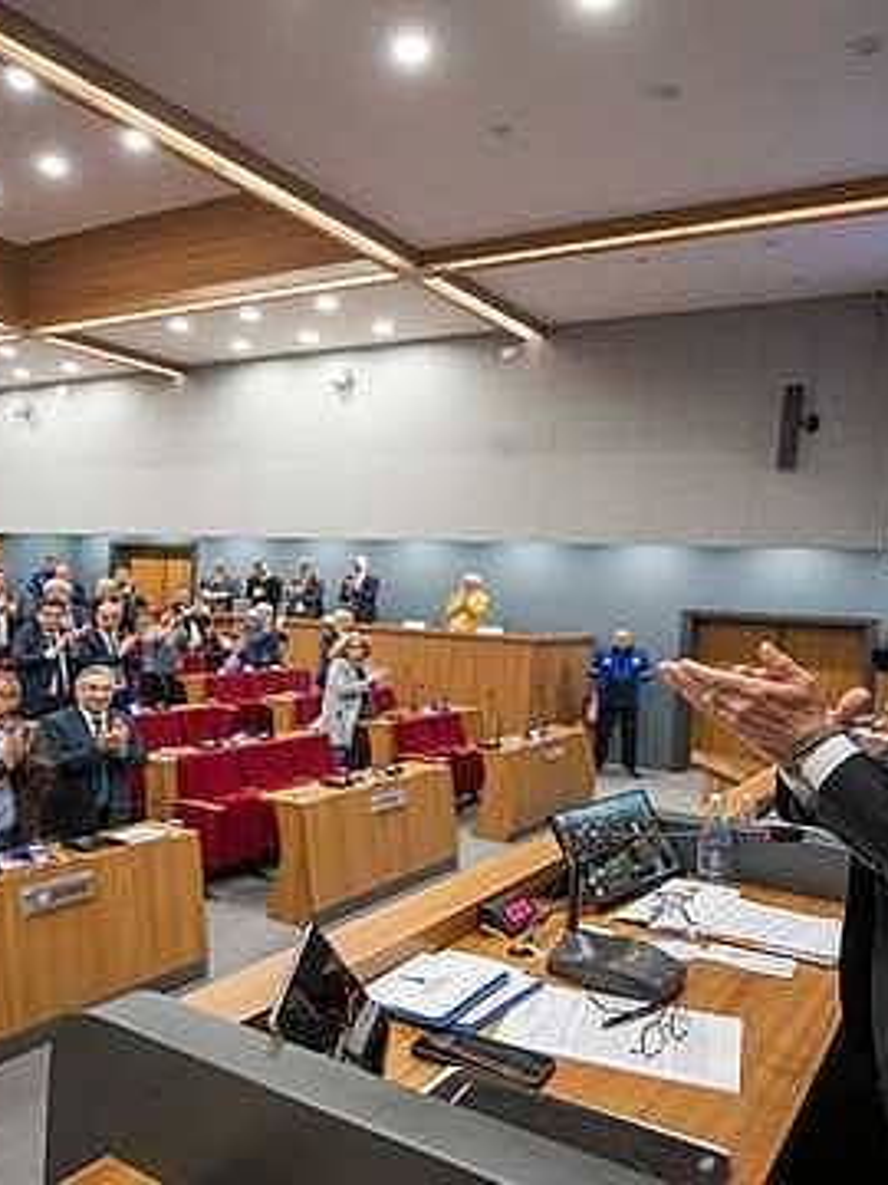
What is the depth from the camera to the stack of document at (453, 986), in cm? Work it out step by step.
Edge pixels: (370, 982), (526, 998)
Actual size across the line of sight ≈ 34.1 cm
Apparent size = sqrt((526 - 370)^2 + (998 - 982)^2) = 157 px
Focal length ≈ 920 px
Distance = focal length * actual size / apparent size = 920 * 34.1 / 157 = 199.8 cm
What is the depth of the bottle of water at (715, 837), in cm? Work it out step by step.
Edge pixels: (718, 792), (711, 880)
Actual size across the line of sight ≈ 28.0 cm
Apparent size = sqrt((718 - 711)^2 + (880 - 792)^2) = 88 px
Distance = focal length * actual size / apparent size = 920 * 28.0 / 88 = 292.7 cm
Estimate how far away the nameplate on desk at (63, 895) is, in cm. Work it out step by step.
Edge pixels: (19, 903), (98, 880)
Actual size across the line of sight ≈ 33.2 cm
Apparent size = sqrt((98 - 19)^2 + (903 - 880)^2) = 82 px
Distance = focal length * actual size / apparent size = 920 * 33.2 / 82 = 372.5 cm
